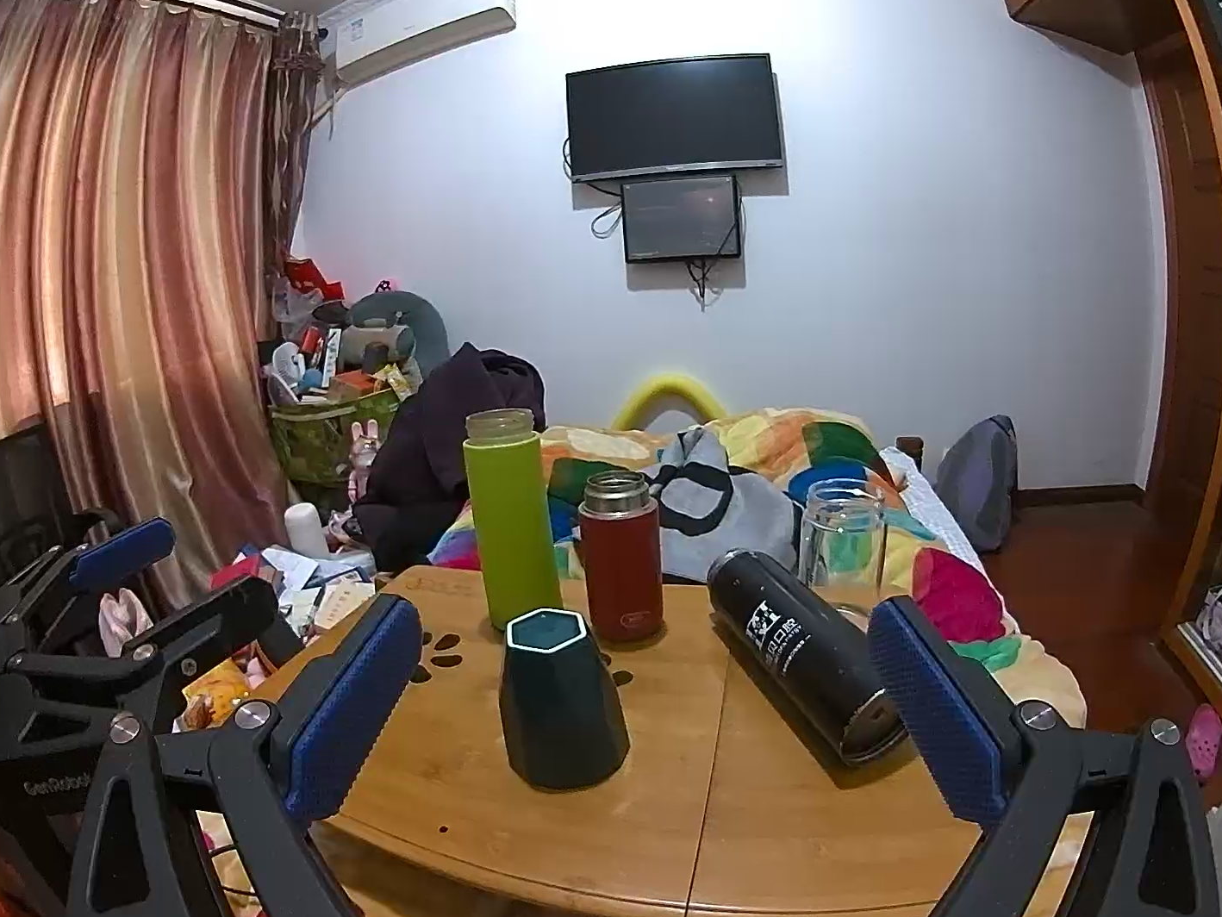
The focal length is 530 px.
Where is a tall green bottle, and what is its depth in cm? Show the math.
Position in the image: (506, 484)
Edges: (475, 523), (548, 512)
Span in the image = sqrt((548 - 475)**2 + (523 - 512)**2) = 74 px
Actual span ~ 6.0 cm
Distance = focal length * actual span / span in the image = 530 * 6.0 / 74 = 43.0 cm
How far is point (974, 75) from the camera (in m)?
1.339
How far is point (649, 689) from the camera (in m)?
0.345
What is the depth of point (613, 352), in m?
1.957
